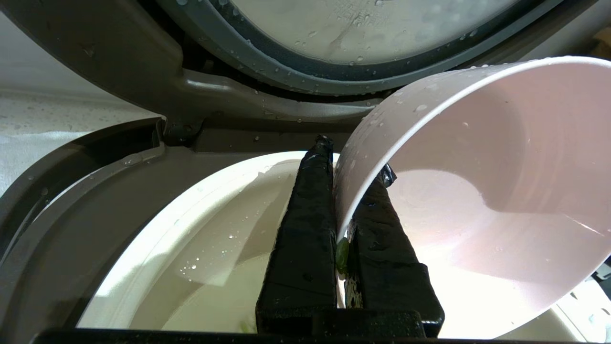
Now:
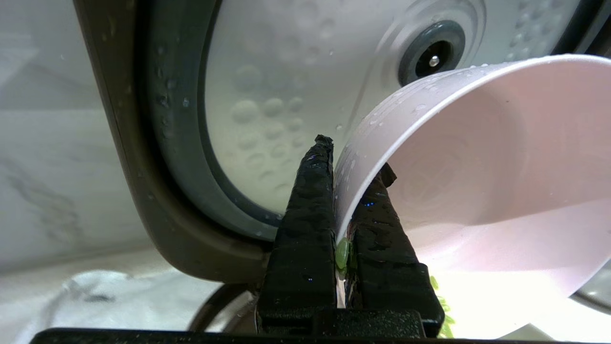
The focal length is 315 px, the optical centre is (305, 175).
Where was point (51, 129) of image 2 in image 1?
out of view
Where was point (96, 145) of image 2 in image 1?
out of view
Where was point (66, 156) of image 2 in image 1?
out of view
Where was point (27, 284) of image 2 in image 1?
out of view
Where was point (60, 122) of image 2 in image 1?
out of view
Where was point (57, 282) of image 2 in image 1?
out of view
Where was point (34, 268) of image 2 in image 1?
out of view
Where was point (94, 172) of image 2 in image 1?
out of view
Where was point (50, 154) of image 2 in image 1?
out of view
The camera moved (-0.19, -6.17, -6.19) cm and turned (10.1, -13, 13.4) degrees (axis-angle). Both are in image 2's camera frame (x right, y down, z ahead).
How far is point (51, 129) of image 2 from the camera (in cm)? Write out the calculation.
In image 1: out of view, so can't triangulate
Depth by eye ≈ 30.2 cm
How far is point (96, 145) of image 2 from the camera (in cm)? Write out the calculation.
In image 1: out of view, so can't triangulate
Depth by eye ≈ 32.4 cm
